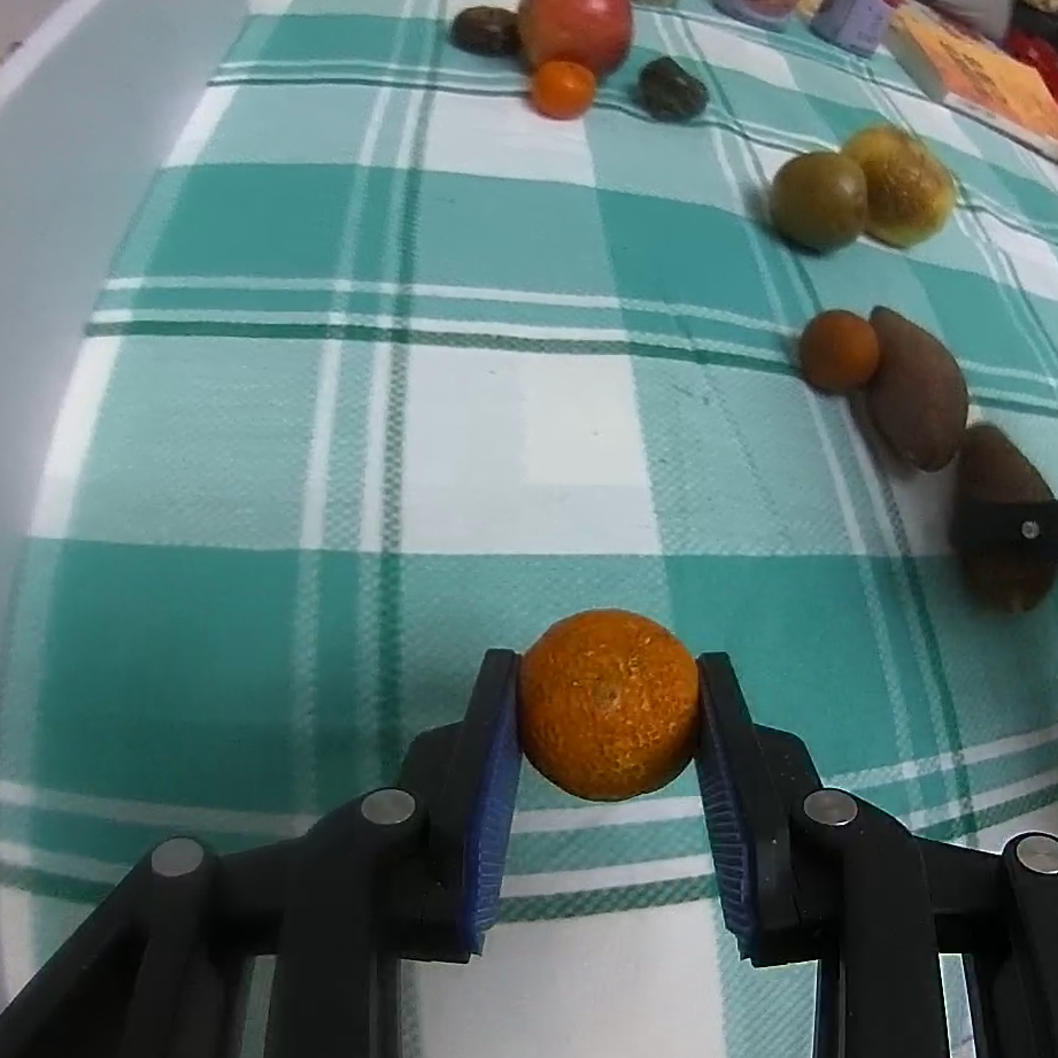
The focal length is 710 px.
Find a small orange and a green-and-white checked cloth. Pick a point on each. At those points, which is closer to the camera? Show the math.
Small orange: at (608, 681), depth ≈ 10.6 cm
Green-and-white checked cloth: at (435, 370), depth ≈ 22.3 cm
Depths: 10.6 < 22.3
Closer to the camera: small orange
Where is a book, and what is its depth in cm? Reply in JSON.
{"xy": [952, 64], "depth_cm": 52.5}
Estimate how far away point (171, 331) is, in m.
0.204
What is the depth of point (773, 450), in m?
0.242
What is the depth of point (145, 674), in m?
0.152
